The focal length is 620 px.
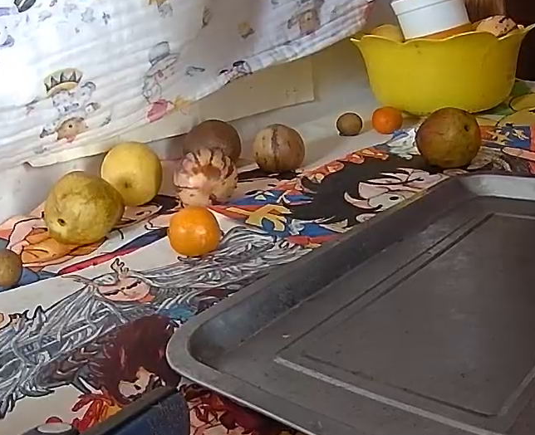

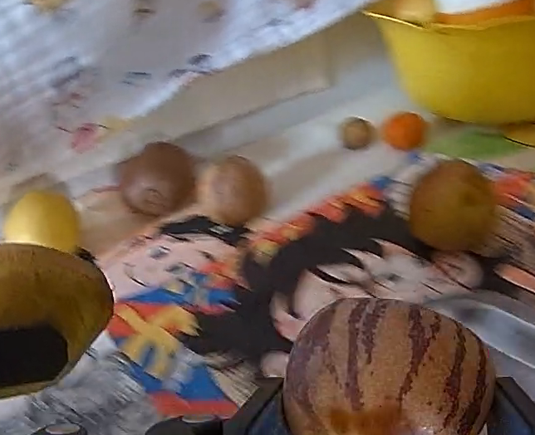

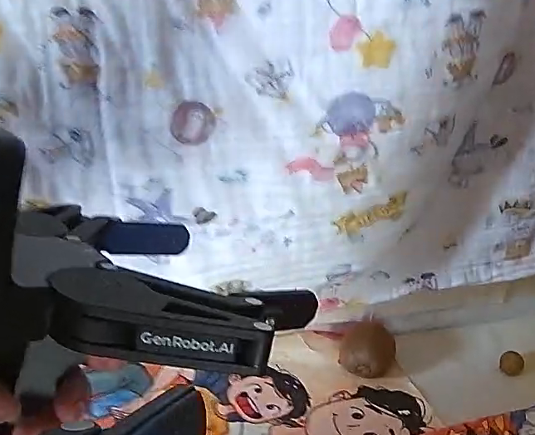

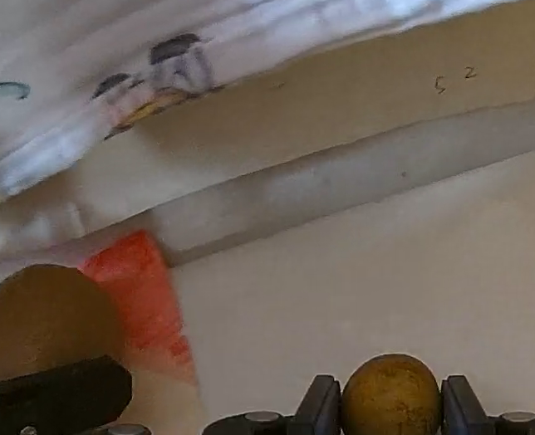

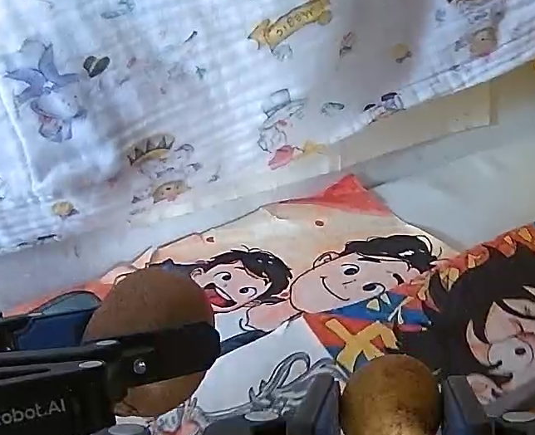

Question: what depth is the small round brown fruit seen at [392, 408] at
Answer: 125 millimetres

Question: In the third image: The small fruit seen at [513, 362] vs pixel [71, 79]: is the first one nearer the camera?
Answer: No

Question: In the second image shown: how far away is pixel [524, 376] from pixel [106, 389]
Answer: 203 millimetres

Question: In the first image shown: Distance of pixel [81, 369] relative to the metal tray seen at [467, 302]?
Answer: 196 millimetres

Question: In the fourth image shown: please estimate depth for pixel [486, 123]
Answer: 233 millimetres

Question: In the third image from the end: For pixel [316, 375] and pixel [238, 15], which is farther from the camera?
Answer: Pixel [316, 375]

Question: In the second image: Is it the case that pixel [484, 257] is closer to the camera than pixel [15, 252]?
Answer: No

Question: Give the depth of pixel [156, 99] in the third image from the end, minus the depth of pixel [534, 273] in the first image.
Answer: 142 millimetres

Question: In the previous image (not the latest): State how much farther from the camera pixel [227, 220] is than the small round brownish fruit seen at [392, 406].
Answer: 109 millimetres

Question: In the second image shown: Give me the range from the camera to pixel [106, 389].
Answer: 304 millimetres

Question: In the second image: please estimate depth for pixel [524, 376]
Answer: 248 millimetres

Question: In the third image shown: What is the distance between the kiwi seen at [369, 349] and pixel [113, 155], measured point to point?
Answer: 311 millimetres

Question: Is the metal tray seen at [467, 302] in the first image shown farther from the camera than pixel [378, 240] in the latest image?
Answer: No

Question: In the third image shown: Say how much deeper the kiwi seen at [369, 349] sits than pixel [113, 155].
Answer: 126 millimetres

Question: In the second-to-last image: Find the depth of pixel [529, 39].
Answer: 212 millimetres

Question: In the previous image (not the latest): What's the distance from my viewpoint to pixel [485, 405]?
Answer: 166 millimetres

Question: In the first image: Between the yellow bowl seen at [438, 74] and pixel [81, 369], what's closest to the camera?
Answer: Pixel [81, 369]

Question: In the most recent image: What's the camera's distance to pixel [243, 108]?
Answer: 462 millimetres

